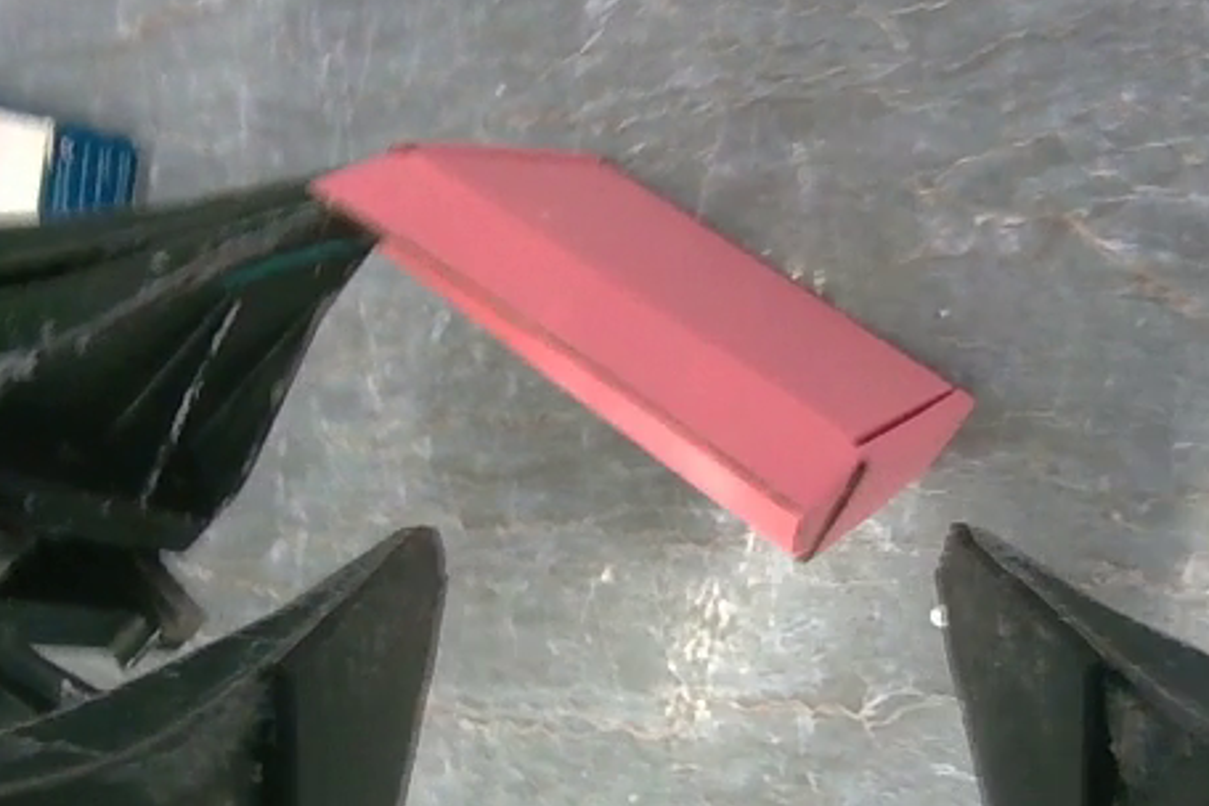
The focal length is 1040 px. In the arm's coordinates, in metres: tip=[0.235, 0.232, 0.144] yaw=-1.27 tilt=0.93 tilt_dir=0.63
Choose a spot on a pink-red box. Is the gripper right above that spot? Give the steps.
Pink-red box: pixel (775, 404)
Spot straight below the gripper: (784, 520)
Error right in the image: about -0.006 m
Error up in the image: about 0.022 m
Image right, in the arm's axes = (cos(yaw), sin(yaw)) = (cos(-1.27), sin(-1.27)) = (0.296, -0.955)
Image up, in the arm's axes = (-sin(yaw), cos(yaw)) = (0.955, 0.296)
Move = error right * image right + error up * image up = -0.006 * (0.296, -0.955) + 0.022 * (0.955, 0.296) = (0.019, 0.012) m
New position = tip + move = (0.235, 0.232) + (0.019, 0.012) = (0.254, 0.244) m
Distance to move = sqrt(0.019^2 + 0.012^2) = 0.022 m
Lined up (within 0.02 m)? 0.022 >= 0.02, so no
